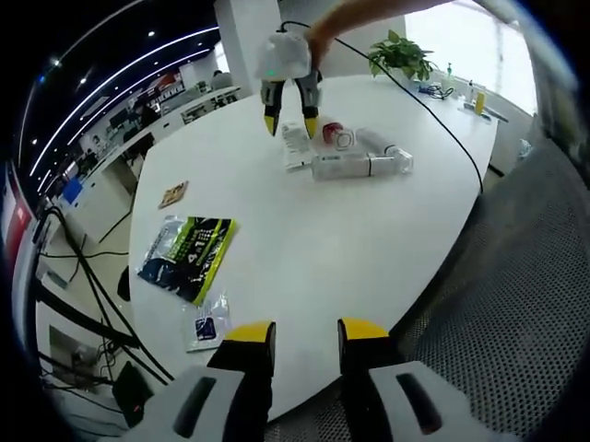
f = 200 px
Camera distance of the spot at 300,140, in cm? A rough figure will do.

32

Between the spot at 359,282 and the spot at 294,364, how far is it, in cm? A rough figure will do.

9

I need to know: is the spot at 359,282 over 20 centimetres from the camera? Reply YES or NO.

NO

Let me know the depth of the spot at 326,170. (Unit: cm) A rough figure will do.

26

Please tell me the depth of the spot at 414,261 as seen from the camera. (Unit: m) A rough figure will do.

0.17

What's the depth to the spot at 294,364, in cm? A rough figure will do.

13

